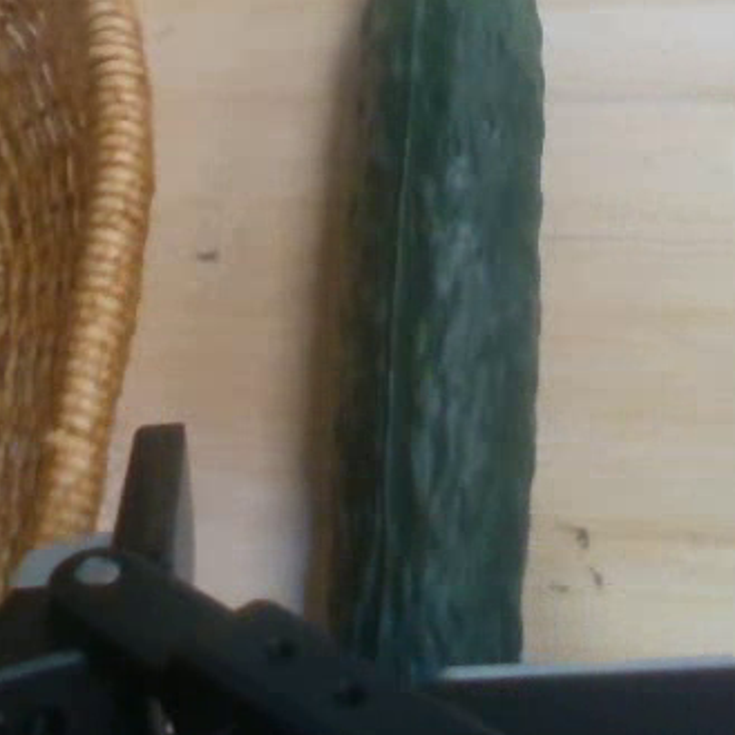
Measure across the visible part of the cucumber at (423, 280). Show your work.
Real size ≈ 3.8 cm
Endpoints: (342, 278), (536, 285)
Size in the image = √((536 − 342)² + (285 − 278)²) = 194 px
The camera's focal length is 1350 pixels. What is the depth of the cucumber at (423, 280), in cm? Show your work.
Distance from the camera = focal length × real size ÷ size in the image = 1350 × 3.8 ÷ 194 = 26.4 cm
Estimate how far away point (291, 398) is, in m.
0.284
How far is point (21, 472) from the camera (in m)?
0.273
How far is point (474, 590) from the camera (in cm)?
23.6
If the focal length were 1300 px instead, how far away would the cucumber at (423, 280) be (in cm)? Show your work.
Distance from the camera = focal length × real size ÷ size in the image = 1300 × 3.8 ÷ 194 = 25.5 cm
